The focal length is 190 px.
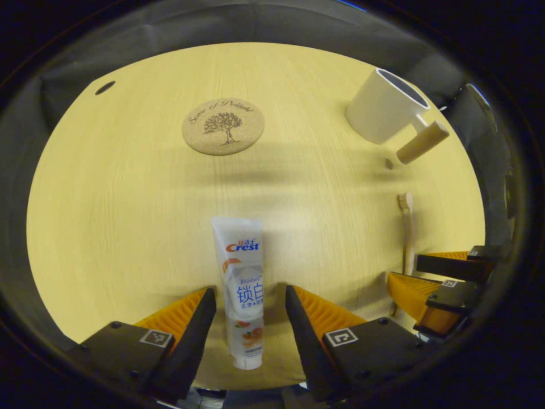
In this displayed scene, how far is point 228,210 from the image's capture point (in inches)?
6.36

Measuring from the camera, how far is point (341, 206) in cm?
18.1

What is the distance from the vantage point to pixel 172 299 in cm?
13.4

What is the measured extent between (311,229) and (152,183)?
0.551ft

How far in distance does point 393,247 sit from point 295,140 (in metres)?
0.186

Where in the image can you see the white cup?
(384,107)

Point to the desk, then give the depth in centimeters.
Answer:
(126, 188), 14.9 centimeters

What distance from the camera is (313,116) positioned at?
0.671 feet

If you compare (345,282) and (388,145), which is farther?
(388,145)

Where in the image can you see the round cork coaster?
(223, 119)

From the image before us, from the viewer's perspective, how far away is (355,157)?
197 mm

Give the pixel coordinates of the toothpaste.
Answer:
[242, 289]

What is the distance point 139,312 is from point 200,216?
0.472ft

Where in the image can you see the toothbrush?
(410, 236)

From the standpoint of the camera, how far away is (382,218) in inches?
7.31

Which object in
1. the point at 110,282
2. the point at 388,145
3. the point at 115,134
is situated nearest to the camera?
the point at 110,282

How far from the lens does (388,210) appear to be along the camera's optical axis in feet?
0.621

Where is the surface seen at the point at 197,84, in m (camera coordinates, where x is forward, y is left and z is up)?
(0.195, 0.101, 0.201)

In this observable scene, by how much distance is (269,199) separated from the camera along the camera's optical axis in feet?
0.560

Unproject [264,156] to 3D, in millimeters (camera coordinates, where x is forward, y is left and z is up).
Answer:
(180, 7, 56)

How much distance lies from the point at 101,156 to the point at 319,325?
0.303 metres
